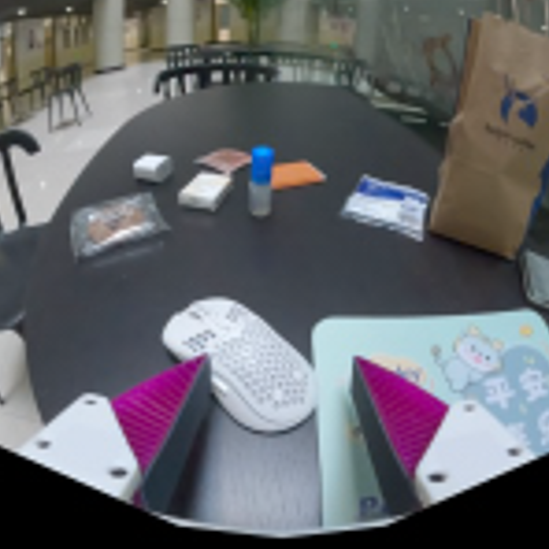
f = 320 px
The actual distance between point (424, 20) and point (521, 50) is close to 1.558 m.
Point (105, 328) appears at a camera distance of 0.252 m.
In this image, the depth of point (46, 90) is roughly 4.304 m.
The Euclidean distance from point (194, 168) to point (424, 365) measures 0.426 m.
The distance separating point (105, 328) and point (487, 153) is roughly 0.418 m.
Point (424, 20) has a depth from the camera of 1.167 m.
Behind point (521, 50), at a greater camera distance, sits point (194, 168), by 0.292 m.
